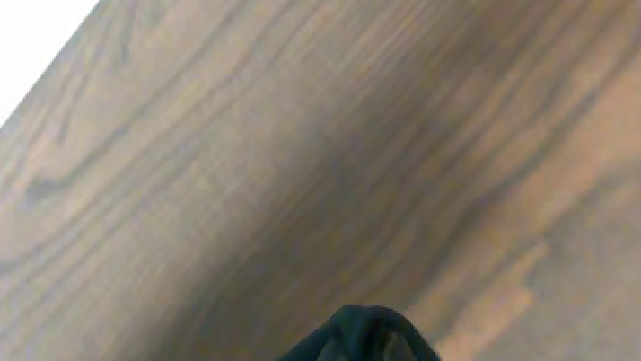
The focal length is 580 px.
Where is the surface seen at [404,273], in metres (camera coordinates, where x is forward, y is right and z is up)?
(0.288, 0.042, -0.046)

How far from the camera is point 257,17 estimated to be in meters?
0.36

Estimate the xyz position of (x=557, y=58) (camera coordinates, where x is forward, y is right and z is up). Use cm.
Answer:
(26.6, 11.2, 5.8)

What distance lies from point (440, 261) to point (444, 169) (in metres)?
0.04

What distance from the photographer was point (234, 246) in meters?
0.34

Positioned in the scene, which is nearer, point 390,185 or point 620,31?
point 620,31

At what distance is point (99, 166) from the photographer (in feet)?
1.32

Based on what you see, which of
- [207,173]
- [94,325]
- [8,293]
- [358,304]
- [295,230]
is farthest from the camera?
[8,293]

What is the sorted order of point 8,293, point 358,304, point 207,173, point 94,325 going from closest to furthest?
point 358,304 < point 207,173 < point 94,325 < point 8,293

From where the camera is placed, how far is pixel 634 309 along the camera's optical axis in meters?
0.24

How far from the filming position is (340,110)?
1.046 feet

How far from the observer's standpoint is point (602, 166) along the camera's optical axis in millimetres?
250

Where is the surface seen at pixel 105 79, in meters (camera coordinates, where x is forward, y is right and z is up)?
(0.413, -0.148, 0.070)

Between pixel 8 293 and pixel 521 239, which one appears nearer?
pixel 521 239

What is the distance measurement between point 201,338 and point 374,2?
21.4 centimetres

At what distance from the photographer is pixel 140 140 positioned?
1.273 feet

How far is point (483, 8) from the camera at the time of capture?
28.7cm

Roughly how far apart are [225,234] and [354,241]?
0.08 m

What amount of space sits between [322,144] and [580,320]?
15.7 cm

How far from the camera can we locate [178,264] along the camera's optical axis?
358 millimetres

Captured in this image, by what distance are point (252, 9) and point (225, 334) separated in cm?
19.3

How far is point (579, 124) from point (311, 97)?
0.14 meters
